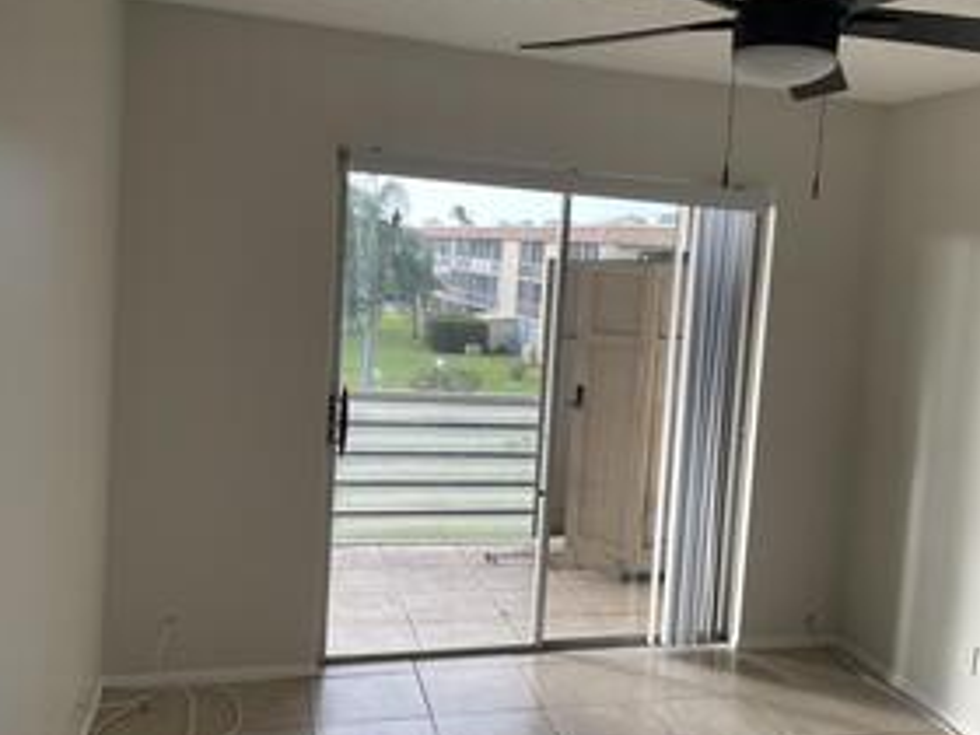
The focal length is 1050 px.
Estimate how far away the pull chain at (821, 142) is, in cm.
219.5
